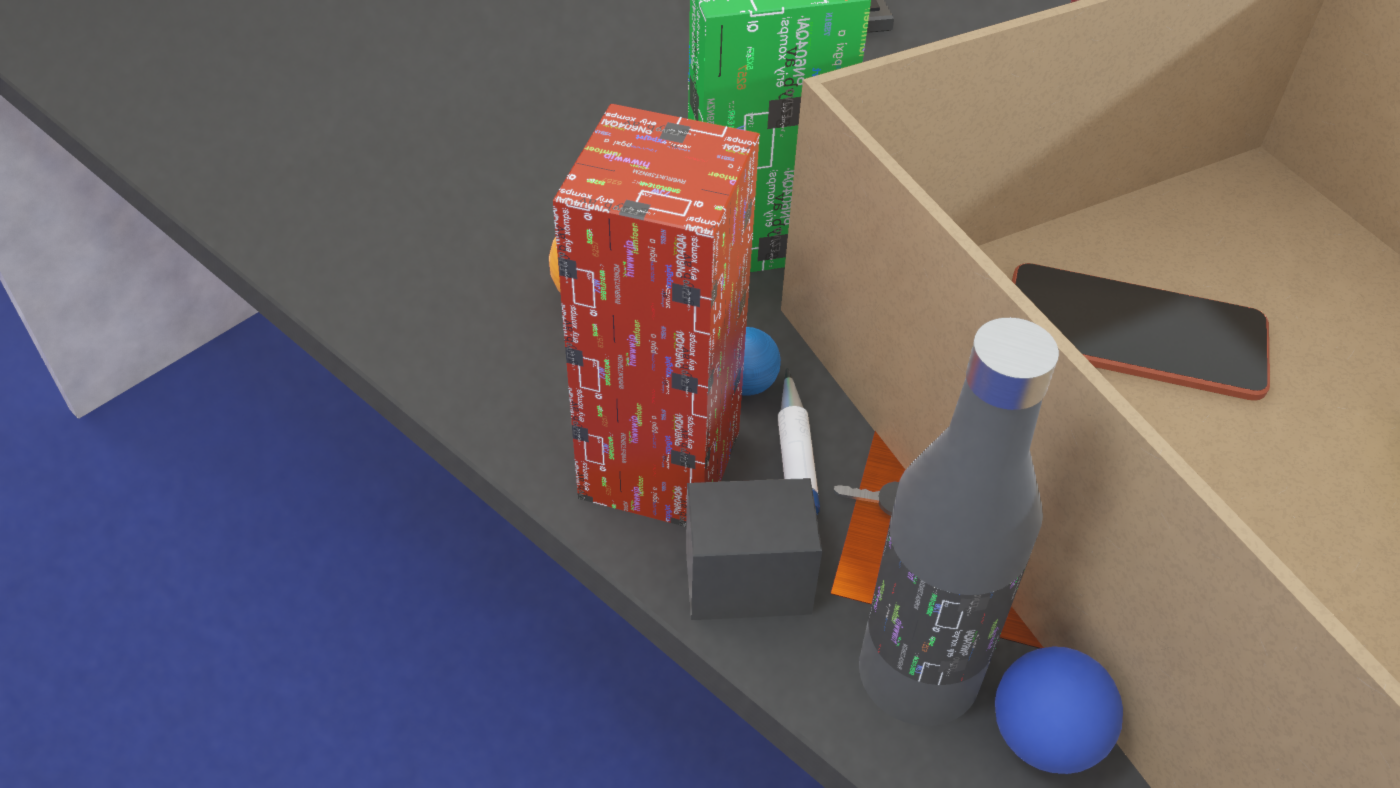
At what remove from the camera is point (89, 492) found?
4.710 ft

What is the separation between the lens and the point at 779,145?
74.3 cm

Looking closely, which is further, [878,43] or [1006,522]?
[878,43]

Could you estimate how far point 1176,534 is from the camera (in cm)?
50.9

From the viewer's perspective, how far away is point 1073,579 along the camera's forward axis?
0.59 m

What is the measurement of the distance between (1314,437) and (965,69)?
29.2cm

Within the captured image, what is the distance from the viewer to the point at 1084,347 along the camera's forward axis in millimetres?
762

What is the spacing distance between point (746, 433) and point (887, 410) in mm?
82

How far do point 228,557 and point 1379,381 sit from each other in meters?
1.13

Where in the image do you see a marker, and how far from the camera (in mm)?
(796, 438), 702 mm

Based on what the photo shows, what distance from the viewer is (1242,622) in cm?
49.0

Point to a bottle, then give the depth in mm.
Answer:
(960, 535), 499 mm

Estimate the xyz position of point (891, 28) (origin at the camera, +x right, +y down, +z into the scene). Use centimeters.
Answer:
(15.2, -29.0, 100.4)

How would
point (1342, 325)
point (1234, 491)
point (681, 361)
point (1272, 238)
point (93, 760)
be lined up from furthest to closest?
point (93, 760), point (1272, 238), point (1342, 325), point (1234, 491), point (681, 361)

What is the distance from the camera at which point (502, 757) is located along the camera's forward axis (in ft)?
4.05

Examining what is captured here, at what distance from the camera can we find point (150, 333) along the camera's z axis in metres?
1.52

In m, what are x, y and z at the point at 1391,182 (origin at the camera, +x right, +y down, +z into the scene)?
(0.450, -0.138, 0.823)

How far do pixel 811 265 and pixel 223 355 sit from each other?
107.5 cm

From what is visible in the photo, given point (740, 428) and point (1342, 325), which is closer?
point (740, 428)
